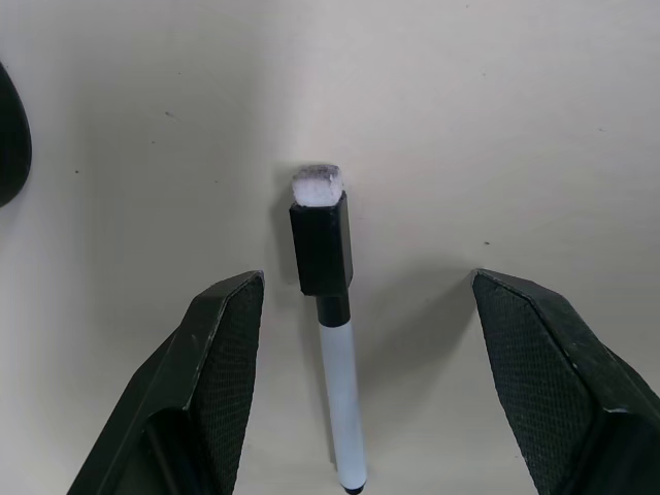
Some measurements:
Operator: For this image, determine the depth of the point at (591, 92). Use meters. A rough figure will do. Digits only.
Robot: 0.08
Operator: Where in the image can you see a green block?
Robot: Not in frame.
